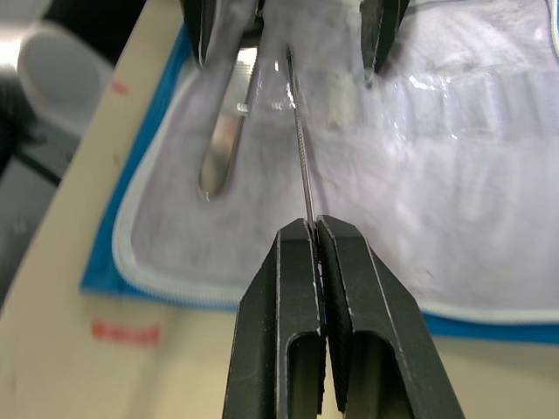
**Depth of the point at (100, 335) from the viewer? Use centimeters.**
11 centimeters

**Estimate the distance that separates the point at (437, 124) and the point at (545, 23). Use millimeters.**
82 millimeters

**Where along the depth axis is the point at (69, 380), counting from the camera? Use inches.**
4 inches

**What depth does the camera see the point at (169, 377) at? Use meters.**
0.10 meters

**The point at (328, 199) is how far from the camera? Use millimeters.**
128 millimeters

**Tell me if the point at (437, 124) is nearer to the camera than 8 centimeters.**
no

